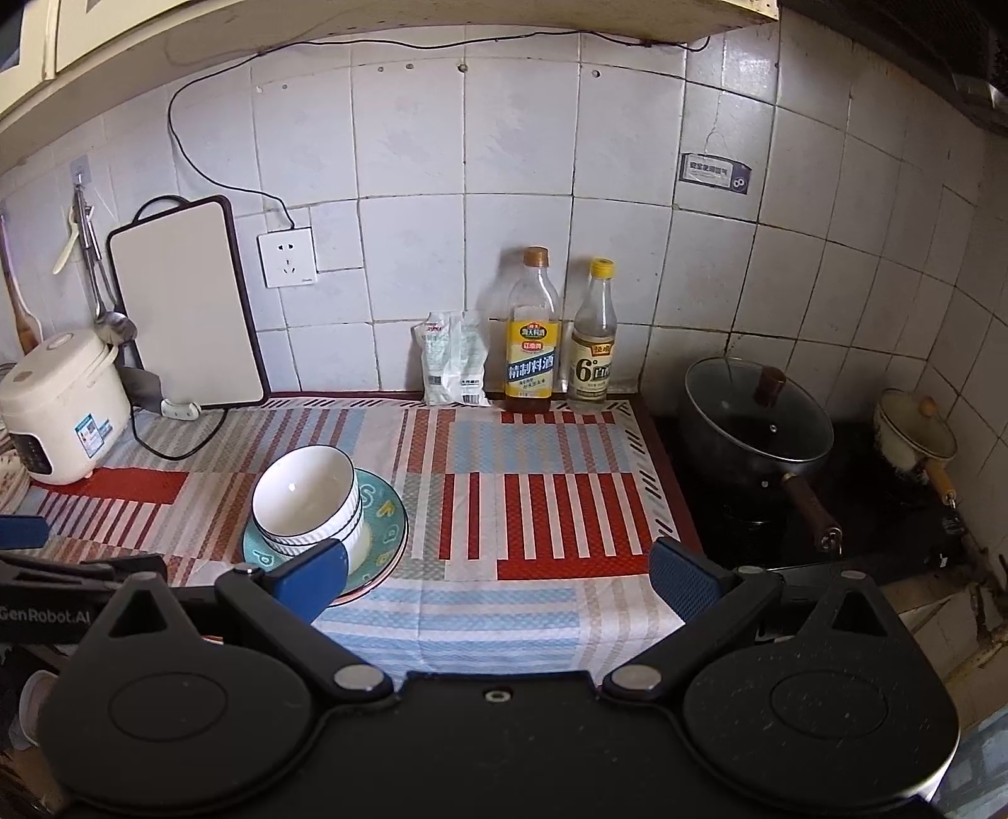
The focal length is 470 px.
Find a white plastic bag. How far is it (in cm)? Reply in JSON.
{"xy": [453, 339], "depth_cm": 72.3}
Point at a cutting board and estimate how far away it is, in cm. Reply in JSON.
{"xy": [176, 266], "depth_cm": 59.5}
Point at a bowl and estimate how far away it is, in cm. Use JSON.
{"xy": [306, 499], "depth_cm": 48.6}
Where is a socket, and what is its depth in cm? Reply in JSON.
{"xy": [285, 251], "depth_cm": 62.3}
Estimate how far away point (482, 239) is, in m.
0.64
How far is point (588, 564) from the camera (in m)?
0.54
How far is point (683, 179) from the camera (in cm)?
56.9
